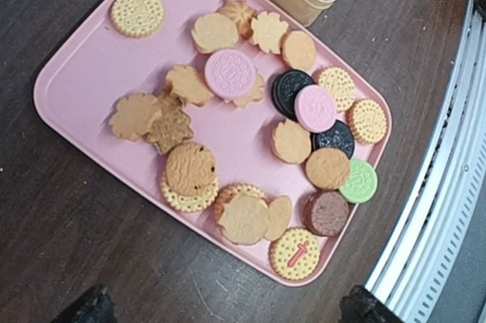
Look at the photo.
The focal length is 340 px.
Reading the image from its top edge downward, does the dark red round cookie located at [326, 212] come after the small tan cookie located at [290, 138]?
yes
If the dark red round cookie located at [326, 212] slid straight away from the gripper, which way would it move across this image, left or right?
right
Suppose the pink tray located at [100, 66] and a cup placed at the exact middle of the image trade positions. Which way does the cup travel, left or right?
left
